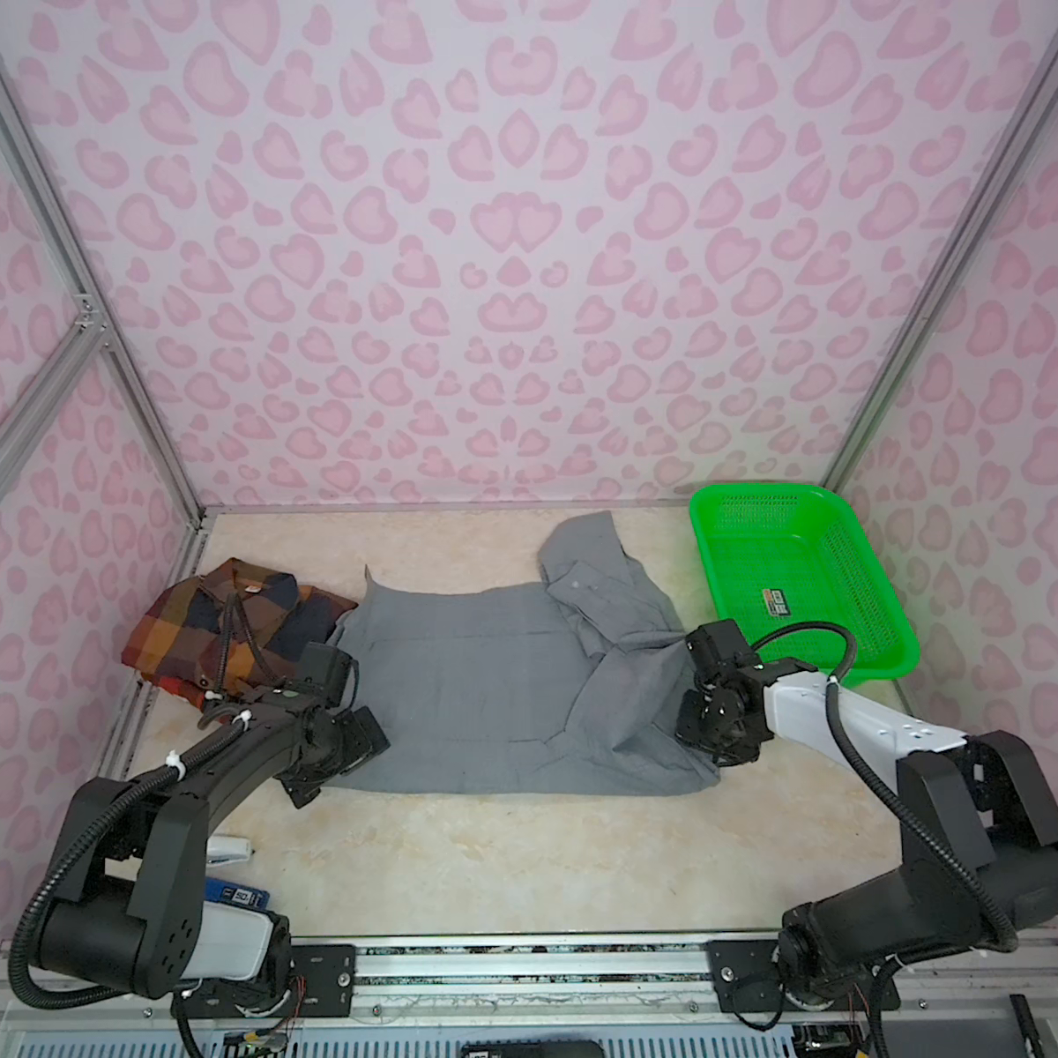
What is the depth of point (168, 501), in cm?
119.3
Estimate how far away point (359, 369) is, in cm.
105.1
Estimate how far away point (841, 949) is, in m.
0.615
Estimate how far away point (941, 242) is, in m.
0.902
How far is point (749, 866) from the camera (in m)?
0.833
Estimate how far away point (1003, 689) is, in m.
0.864
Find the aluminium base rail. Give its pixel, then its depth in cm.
(631, 998), 74.0 cm
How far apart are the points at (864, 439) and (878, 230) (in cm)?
34.9
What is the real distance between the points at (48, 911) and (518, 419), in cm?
90.7
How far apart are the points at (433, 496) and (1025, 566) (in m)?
0.888
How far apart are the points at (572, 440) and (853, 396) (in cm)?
46.3
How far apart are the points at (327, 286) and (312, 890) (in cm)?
81.0
